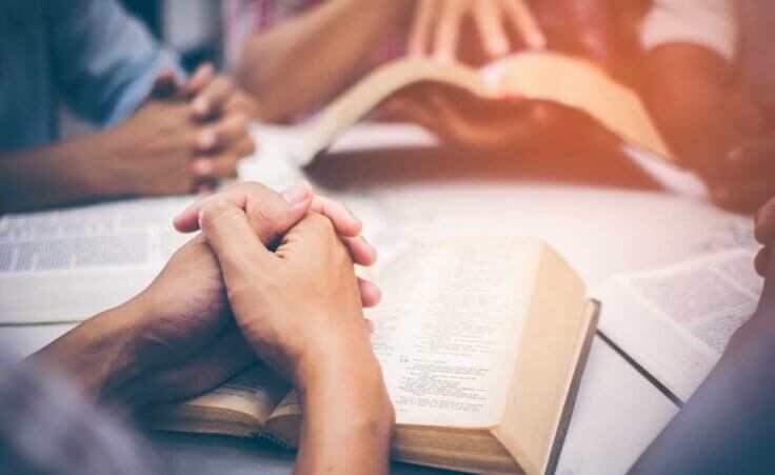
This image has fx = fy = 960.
The overall length of the open book near 494,83 works out to 11.0 in.
The camera is separated from the open book near 494,83 by 32.8 in.
